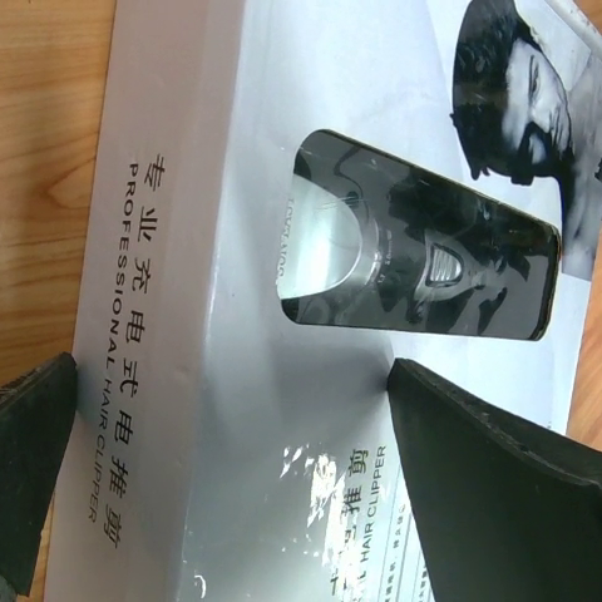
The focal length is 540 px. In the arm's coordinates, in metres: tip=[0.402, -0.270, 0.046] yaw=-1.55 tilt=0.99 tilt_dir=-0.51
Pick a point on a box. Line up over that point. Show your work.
Box: pixel (233, 501)
Where the gripper would land: (233, 369)
Offset right in the picture: about -0.020 m
Offset up in the picture: about -0.023 m
Picture right, in the arm's axes = (cos(yaw), sin(yaw)) = (cos(-1.55), sin(-1.55)) = (0.021, -1.000)
Picture up, in the arm's axes = (-sin(yaw), cos(yaw)) = (1.000, 0.021)
Move = offset right * picture right + offset up * picture up = -0.020 * (0.021, -1.000) + (-0.023) * (1.000, 0.021) = (-0.023, 0.020) m
Target = tip + move = (0.402, -0.270) + (-0.023, 0.020) = (0.379, -0.250) m
Distance to move = sqrt((-0.023)^2 + 0.020^2) = 0.030 m
Lined up to begin with (within 0.02 m)? 0.030 >= 0.02, so no
